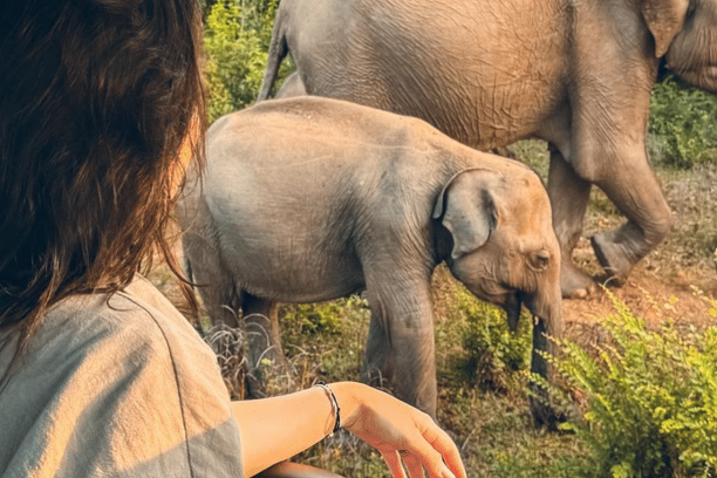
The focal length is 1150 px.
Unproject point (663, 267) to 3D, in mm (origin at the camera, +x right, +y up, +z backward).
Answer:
(1560, -147, -5891)

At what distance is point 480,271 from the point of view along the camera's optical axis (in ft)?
12.3

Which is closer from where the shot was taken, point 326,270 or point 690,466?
point 690,466

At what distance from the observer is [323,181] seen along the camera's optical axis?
3844 mm

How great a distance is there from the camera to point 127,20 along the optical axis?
1057 millimetres

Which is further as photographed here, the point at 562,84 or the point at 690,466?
the point at 562,84

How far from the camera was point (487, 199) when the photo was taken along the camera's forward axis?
143 inches

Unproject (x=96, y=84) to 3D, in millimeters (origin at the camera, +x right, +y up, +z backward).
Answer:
(-236, 139, -1041)

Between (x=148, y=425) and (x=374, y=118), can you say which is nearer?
(x=148, y=425)

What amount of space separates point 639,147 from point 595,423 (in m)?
1.84

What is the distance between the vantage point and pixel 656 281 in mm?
5744

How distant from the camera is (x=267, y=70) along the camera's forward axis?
542cm

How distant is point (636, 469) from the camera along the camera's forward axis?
3.44m

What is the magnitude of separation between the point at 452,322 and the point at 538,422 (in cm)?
73

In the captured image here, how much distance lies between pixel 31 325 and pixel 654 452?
268cm

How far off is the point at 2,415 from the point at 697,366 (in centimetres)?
259

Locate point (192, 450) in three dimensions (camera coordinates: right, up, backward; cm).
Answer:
(-15, -19, -105)

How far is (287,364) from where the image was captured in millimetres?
4151

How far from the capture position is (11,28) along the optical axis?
1047mm

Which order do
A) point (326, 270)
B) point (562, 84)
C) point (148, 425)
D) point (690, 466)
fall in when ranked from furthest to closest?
point (562, 84), point (326, 270), point (690, 466), point (148, 425)

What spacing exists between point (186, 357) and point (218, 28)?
6.63 metres

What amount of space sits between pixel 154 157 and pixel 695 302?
183 inches

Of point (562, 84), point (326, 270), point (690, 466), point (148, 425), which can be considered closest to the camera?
point (148, 425)
